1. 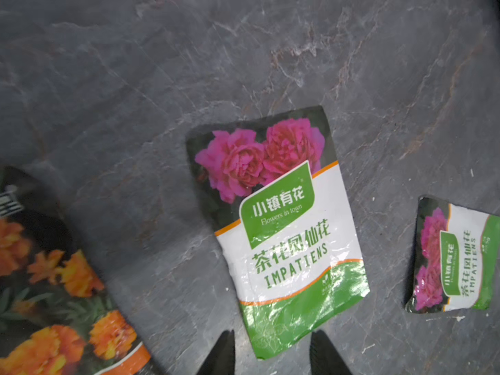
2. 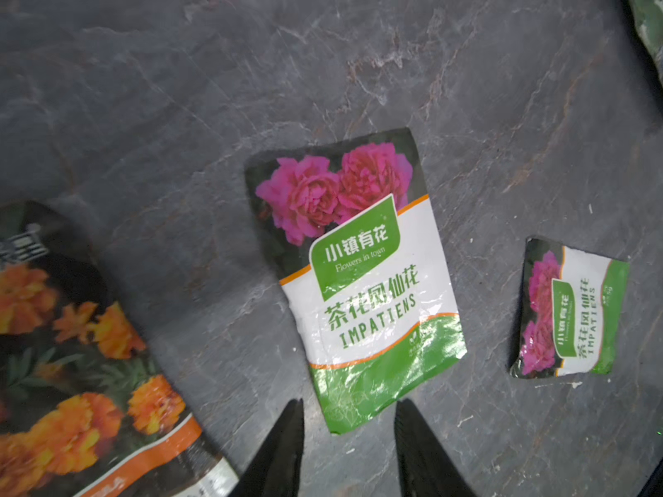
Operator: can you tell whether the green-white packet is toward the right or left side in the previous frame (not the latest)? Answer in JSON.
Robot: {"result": "right"}
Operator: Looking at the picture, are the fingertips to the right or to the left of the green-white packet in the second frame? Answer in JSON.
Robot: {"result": "left"}
